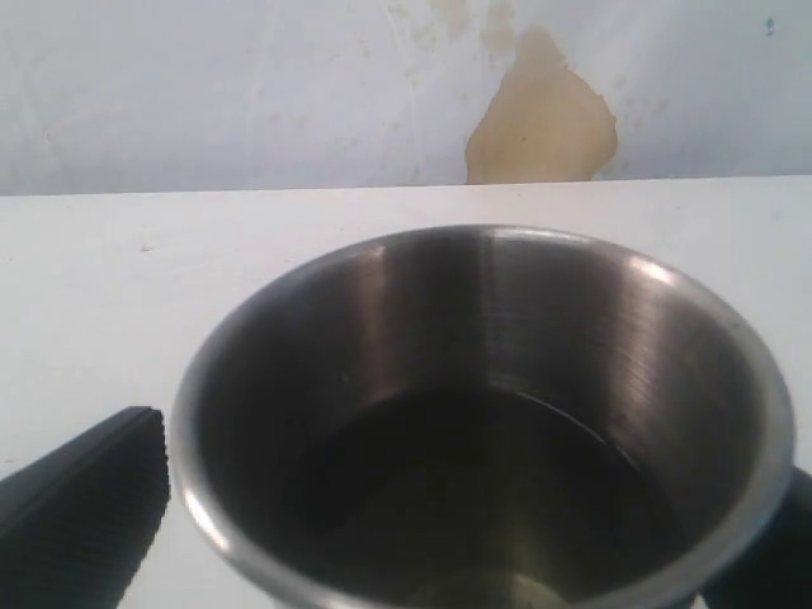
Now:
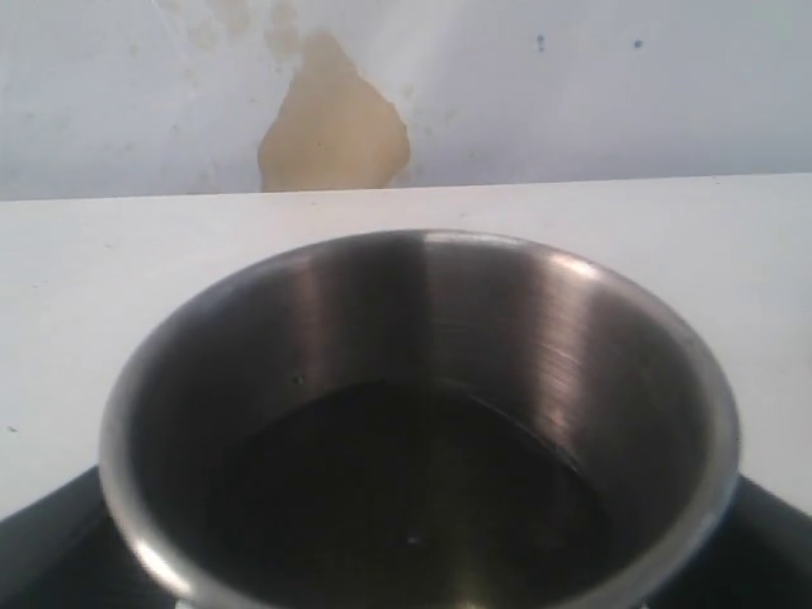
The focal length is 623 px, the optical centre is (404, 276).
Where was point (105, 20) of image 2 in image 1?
[343, 30]
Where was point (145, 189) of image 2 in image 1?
[363, 181]
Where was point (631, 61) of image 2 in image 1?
out of view
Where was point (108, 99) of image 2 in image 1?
[339, 100]
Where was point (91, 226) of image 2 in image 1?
[323, 212]
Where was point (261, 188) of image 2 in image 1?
[466, 181]
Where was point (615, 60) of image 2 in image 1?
out of view
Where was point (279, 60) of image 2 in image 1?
[493, 58]
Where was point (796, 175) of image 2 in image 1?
out of view
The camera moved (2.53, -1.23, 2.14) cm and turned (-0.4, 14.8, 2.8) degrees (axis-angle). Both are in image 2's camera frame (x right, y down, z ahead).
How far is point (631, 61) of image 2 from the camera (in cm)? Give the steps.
In image 1: out of view, so can't triangulate
Depth by eye: about 46.8 cm
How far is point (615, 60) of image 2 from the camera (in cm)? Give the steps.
In image 1: out of view, so can't triangulate
Depth by eye: about 46.6 cm
